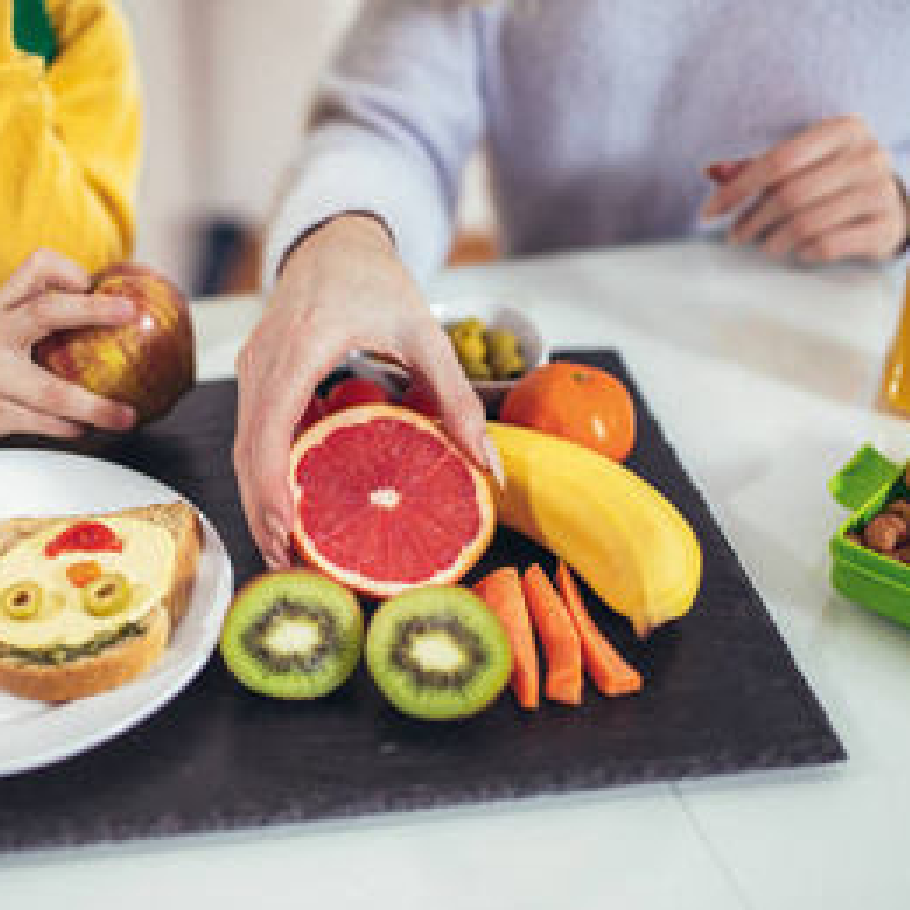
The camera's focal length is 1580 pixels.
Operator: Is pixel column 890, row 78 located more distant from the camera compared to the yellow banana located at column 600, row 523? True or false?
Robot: True.
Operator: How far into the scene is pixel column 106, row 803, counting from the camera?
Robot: 60.9cm.
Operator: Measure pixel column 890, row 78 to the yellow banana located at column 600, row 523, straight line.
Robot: 42.2cm.
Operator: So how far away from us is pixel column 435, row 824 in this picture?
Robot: 61.6cm.
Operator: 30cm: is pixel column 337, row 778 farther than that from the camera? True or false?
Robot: True.
